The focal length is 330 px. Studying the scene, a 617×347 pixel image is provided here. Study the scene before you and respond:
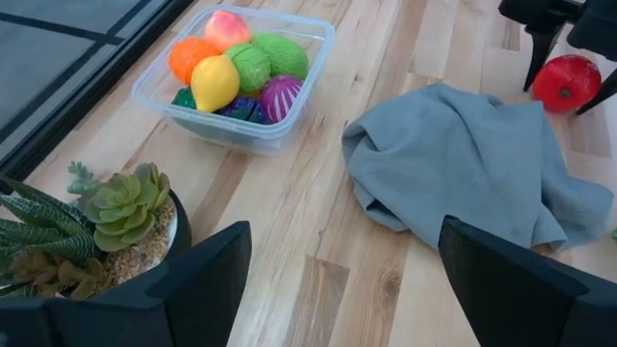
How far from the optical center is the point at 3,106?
1.69m

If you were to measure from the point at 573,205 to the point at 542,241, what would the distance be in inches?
1.91

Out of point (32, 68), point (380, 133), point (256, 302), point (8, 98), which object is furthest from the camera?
point (32, 68)

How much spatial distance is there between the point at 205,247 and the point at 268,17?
35.2 cm

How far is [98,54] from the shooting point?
187.9 cm

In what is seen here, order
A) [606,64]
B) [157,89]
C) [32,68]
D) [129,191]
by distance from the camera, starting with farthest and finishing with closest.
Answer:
[32,68] > [606,64] > [157,89] > [129,191]

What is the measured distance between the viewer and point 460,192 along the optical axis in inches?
10.74

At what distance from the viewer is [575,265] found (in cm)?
26.7

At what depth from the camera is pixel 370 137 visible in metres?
0.30

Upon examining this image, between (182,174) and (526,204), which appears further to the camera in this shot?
(182,174)

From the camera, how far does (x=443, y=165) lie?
283 millimetres

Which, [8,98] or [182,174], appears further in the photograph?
[8,98]

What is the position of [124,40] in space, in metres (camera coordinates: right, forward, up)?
(-0.254, 0.451, 0.184)

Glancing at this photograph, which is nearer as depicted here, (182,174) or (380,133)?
(380,133)

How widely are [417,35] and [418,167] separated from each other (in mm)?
256

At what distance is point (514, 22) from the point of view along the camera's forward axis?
44.9 cm

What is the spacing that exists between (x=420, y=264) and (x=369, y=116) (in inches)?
5.62

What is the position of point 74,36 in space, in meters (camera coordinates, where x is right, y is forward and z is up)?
(-1.430, 1.996, 0.837)

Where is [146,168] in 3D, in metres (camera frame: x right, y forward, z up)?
(-0.126, 0.255, 0.003)

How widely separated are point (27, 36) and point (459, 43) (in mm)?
2600

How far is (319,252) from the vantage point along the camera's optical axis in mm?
288

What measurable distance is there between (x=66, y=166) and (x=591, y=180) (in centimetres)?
54.4

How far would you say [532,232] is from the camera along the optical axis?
9.59 inches
